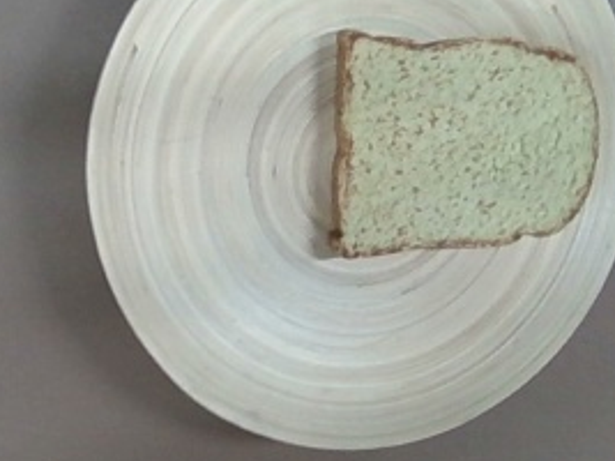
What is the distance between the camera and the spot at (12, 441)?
about 46.2 centimeters
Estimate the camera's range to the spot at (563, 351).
about 57.2 centimeters
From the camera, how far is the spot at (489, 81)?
about 47.9 centimeters
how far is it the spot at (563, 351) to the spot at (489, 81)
about 19.2 centimeters
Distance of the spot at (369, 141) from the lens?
about 47.1 centimeters
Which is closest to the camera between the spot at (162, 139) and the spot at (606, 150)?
the spot at (162, 139)
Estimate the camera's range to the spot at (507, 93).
about 48.2 centimeters
